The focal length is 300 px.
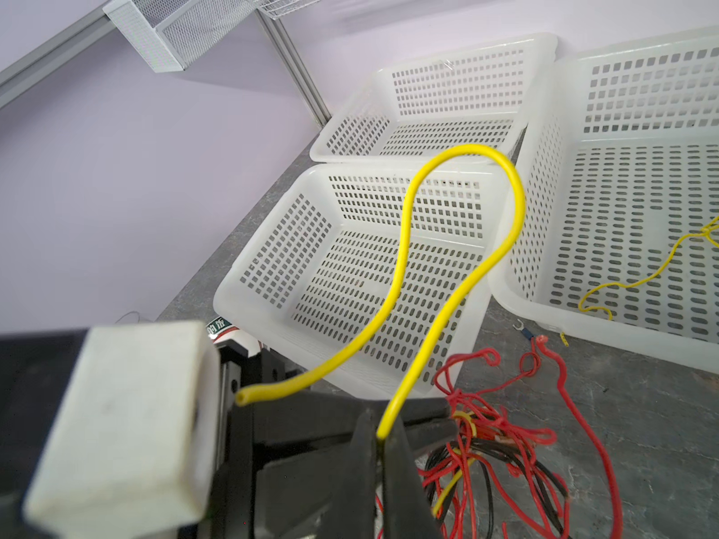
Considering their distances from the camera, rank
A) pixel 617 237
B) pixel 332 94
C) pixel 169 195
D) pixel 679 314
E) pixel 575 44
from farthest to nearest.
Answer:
1. pixel 332 94
2. pixel 169 195
3. pixel 575 44
4. pixel 617 237
5. pixel 679 314

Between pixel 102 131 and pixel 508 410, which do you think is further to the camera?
pixel 102 131

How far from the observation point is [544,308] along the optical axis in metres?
0.223

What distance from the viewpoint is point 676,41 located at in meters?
0.300

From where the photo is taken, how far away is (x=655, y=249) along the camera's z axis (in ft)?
0.973

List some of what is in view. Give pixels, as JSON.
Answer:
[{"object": "thinner knotted yellow wire", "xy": [705, 234]}]

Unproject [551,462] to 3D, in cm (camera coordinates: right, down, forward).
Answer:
(16.8, 15.8, 26.0)

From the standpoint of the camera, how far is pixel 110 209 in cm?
61.4

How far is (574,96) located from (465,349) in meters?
0.362

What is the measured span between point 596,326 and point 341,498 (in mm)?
217

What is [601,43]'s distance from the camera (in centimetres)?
38.3

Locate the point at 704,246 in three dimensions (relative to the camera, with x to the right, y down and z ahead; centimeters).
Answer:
(34.2, -2.1, 27.9)

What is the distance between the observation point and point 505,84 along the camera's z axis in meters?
0.484

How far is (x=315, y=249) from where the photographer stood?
524mm

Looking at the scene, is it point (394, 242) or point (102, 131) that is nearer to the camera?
point (394, 242)

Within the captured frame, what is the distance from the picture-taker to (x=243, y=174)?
0.768 metres

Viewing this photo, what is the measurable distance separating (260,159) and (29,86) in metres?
0.392

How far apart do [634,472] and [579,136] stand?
1.231 ft
